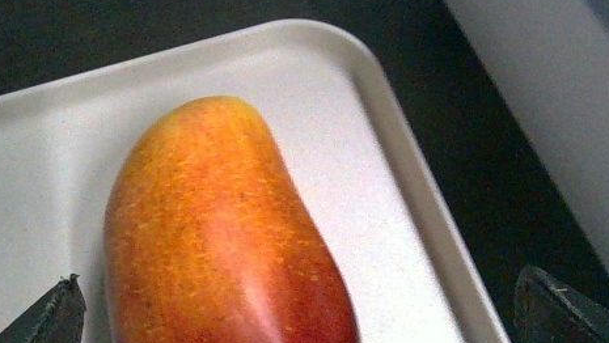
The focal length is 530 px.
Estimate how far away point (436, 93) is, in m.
0.19
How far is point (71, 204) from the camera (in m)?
0.19
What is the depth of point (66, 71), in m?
0.21
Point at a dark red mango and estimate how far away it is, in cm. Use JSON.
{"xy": [232, 300], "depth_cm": 11.3}
